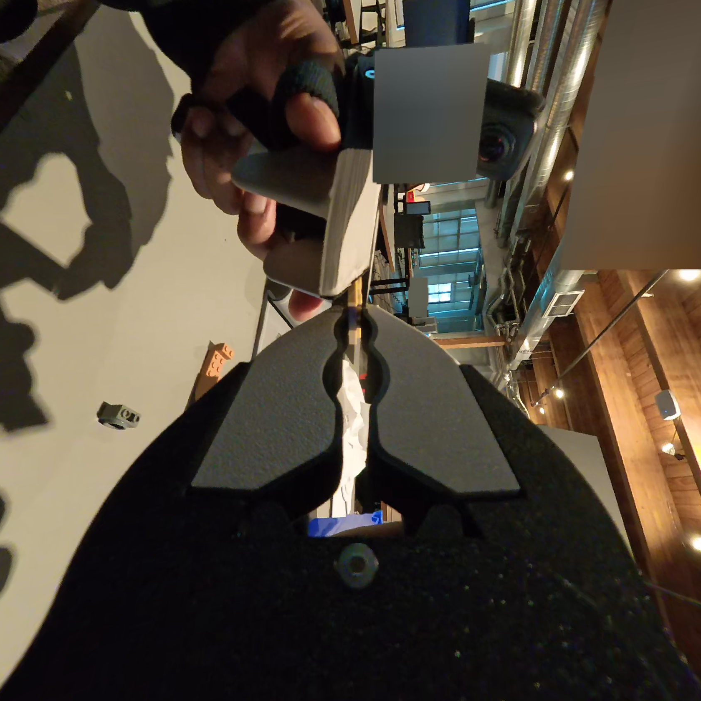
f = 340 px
Q: What's farther from the viewpoint: the plate located at 355,299 or point 88,162?
A: Point 88,162.
Q: Measure how far the plate located at 355,299 and point 88,162 are from each other. [cm]
A: Around 19.0 cm.
Q: Need depth of point 584,13 from the camera. [cm]
A: Around 347.5 cm.
Q: Estimate depth: point 631,538. [cm]
A: Around 422.6 cm.
